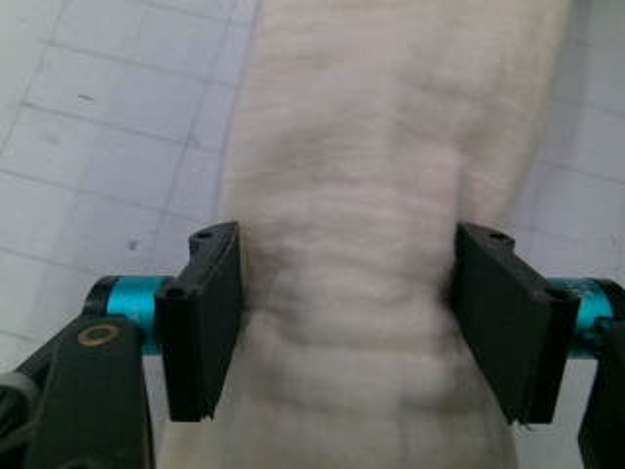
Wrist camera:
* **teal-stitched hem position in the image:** not visible
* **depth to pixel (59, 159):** 113 mm
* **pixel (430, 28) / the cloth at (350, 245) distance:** 52 mm
